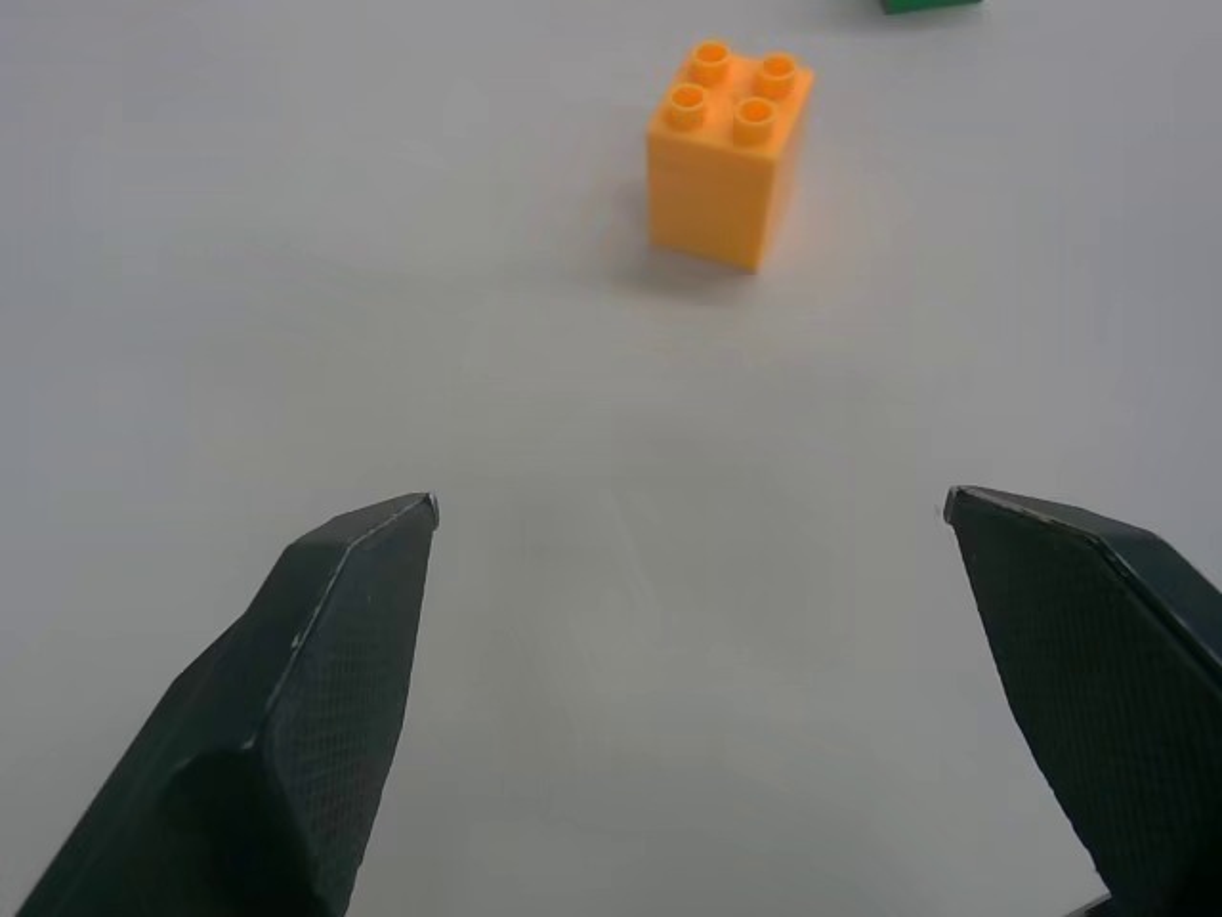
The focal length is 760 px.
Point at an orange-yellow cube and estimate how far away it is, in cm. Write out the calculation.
Location: (726, 157)
Endpoints: (693, 254), (744, 55)
Apparent span = sqrt((744 - 693)^2 + (254 - 55)^2) = 205 px
True span: about 4.6 cm
Depth = focal length * true span / apparent span = 760 * 4.6 / 205 = 17.1 cm
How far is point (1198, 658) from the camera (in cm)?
6.0
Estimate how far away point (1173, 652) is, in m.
0.063
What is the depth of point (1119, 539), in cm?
7.2
